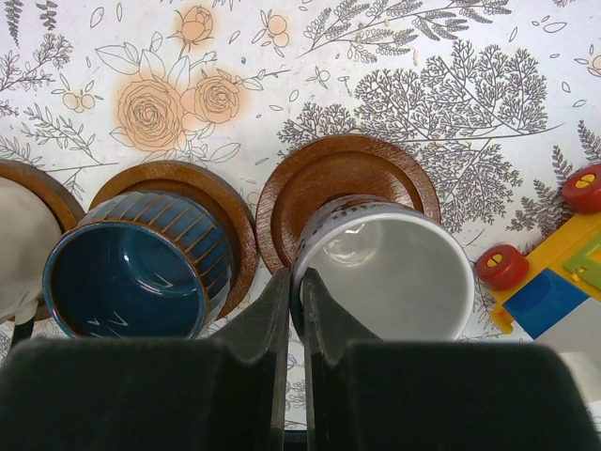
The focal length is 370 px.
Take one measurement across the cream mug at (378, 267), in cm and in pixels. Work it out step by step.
Real size: about 6.5 cm
Edges: (295, 258), (472, 278)
Size in pixels = sqrt((472 - 295)^2 + (278 - 258)^2) = 178 px
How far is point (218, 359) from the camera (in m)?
0.035
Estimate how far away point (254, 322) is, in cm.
9.0
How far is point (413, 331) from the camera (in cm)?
15.4
